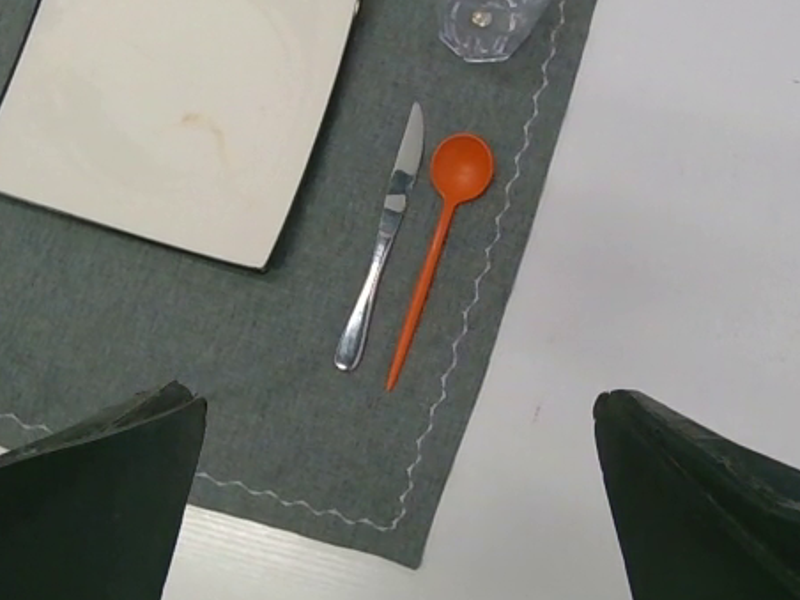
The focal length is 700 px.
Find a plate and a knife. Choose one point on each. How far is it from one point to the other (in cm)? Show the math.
Plate: at (161, 108), depth ≈ 46.7 cm
Knife: at (351, 346), depth ≈ 46.2 cm
Gap across the image ≈ 20.5 cm
Depth gap = 46.7 - 46.2 = 0.5 cm
Total distance = sqrt(gap across the image^2 + depth gap^2) = sqrt(20.5^2 + 0.5^2) = 20.5 cm
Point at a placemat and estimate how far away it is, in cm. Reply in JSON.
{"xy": [6, 319], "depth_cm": 46.4}
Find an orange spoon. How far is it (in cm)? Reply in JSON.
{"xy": [461, 161], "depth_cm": 46.3}
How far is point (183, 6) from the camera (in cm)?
47.2
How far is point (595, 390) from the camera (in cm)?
46.2
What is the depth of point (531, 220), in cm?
47.0
